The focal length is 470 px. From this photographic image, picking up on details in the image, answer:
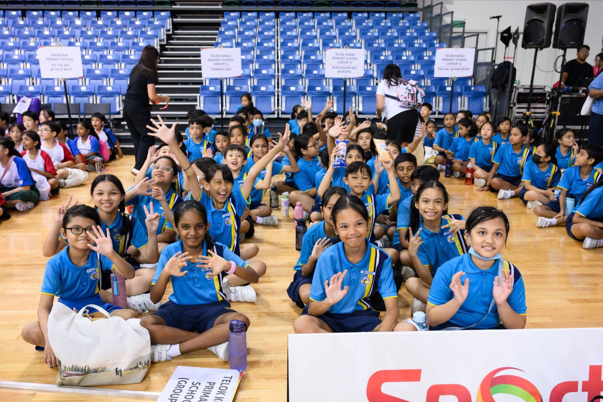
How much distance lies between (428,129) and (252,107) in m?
2.75

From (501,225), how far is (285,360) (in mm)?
1193

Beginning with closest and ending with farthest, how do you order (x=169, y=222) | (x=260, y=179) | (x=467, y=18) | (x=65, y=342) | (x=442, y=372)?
(x=442, y=372) < (x=65, y=342) < (x=169, y=222) < (x=260, y=179) < (x=467, y=18)

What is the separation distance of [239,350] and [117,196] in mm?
1270

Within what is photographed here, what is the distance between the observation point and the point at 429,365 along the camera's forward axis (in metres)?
1.47

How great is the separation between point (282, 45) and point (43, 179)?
6.83 metres

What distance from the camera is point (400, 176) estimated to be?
12.2 ft

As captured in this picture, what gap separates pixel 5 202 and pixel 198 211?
3.44 metres

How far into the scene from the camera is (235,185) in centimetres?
380

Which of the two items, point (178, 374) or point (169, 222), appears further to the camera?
point (169, 222)

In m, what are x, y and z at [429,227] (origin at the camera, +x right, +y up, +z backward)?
(0.76, -0.16, -2.79)

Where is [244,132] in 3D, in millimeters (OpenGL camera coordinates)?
(-615, 737, -5105)

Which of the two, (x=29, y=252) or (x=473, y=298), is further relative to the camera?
(x=29, y=252)

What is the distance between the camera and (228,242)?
10.4 ft

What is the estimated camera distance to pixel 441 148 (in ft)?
23.4

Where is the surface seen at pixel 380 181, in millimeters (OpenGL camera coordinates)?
(674, 164, -4016)

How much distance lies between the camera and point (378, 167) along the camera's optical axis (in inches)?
145

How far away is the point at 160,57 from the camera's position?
35.9ft

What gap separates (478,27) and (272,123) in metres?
6.93

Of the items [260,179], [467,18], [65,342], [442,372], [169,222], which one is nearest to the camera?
[442,372]

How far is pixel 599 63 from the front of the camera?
25.4 feet

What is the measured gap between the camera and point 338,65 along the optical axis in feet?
21.0

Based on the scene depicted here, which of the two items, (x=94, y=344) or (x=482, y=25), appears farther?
(x=482, y=25)
